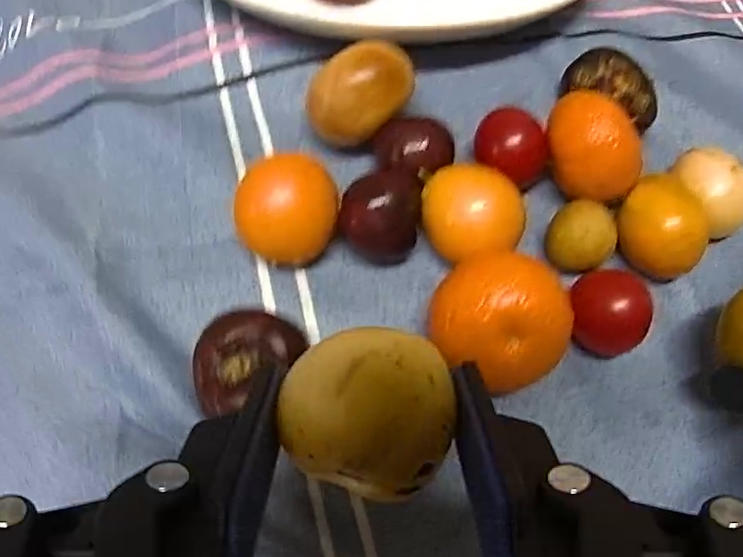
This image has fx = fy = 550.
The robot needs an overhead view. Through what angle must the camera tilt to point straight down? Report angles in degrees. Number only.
21

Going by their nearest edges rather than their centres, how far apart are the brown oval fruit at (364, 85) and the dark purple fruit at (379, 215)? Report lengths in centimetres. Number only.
1.7

